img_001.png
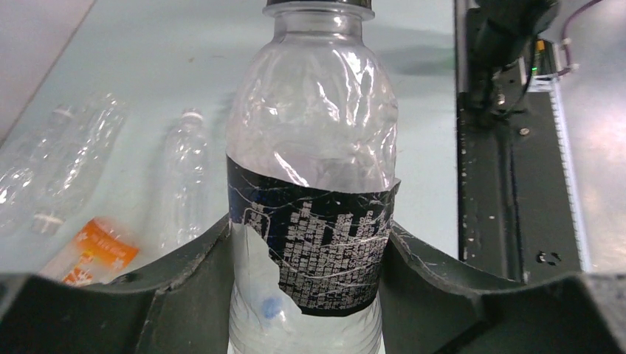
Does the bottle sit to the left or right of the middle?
Left.
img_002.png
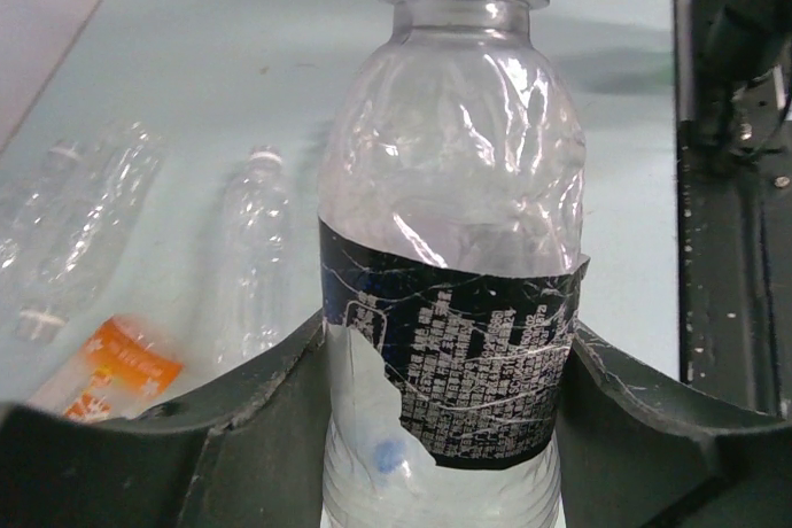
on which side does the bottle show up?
Left.
